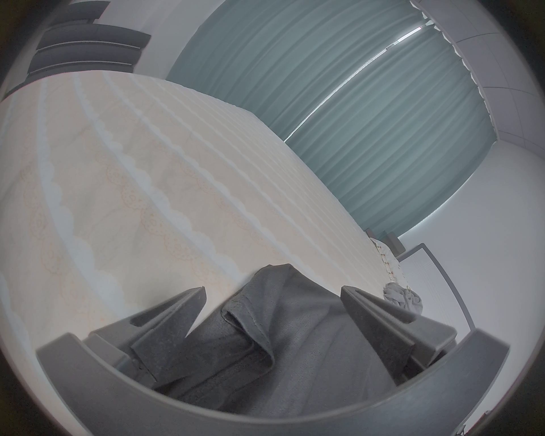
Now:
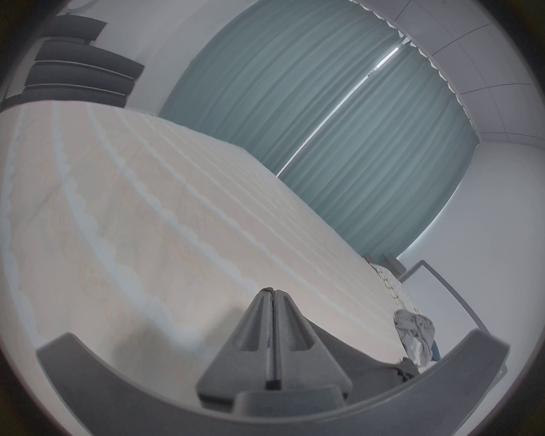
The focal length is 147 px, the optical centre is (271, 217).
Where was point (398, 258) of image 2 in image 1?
[399, 238]
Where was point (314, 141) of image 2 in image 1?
[325, 109]
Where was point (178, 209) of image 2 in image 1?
[184, 145]
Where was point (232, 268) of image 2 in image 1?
[223, 189]
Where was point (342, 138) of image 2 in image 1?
[353, 109]
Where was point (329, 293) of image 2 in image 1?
[314, 237]
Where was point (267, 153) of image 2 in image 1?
[275, 118]
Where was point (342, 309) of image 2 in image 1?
[325, 254]
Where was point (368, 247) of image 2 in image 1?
[371, 223]
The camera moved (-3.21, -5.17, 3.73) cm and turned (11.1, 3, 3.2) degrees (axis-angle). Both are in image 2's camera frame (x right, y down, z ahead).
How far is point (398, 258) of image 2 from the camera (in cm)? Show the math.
In image 1: (399, 238)
Lens distortion: too large to triangulate
Depth by eye ≈ 138.1 cm
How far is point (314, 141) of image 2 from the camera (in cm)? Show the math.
In image 1: (325, 109)
Lens distortion: too large to triangulate
Depth by eye ≈ 119.7 cm
